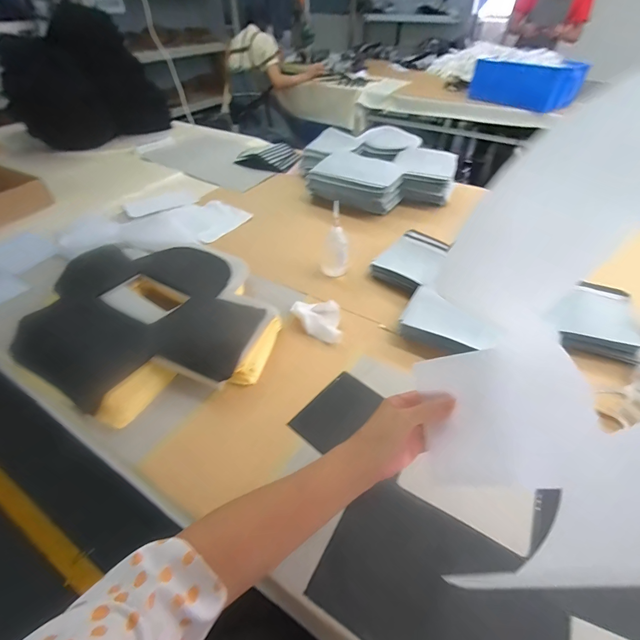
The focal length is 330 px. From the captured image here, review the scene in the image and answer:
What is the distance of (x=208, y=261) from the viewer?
2.719 ft

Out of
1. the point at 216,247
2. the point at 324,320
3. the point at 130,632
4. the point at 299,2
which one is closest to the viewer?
the point at 130,632

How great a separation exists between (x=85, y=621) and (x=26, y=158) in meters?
1.538

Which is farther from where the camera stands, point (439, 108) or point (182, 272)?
point (439, 108)

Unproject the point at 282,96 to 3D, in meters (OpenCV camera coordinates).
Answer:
(-0.250, -1.469, 2.168)

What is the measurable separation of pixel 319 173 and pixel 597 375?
907 millimetres

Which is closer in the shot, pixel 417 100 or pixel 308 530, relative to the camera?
pixel 308 530

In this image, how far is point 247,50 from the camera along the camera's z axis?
6.753 feet

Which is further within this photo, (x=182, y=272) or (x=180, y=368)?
(x=182, y=272)

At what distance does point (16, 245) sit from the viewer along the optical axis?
79.2cm

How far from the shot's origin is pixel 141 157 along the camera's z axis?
1227mm

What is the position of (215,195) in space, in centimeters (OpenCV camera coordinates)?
(-33.9, -40.6, 107.2)

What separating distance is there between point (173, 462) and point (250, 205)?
2.784 feet

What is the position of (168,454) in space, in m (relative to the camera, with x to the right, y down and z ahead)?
(-0.223, 0.198, 0.485)

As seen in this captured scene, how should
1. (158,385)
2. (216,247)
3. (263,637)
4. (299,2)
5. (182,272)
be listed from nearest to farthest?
(263,637)
(158,385)
(182,272)
(216,247)
(299,2)

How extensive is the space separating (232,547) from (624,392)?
389 mm

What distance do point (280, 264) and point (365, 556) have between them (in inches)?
32.47

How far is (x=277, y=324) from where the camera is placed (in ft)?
2.126

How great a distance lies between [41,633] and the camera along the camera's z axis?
228 millimetres

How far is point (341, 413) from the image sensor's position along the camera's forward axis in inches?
22.02

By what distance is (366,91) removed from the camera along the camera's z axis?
206.0cm

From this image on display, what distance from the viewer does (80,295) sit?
65.8 cm

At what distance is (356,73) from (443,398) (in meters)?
2.648
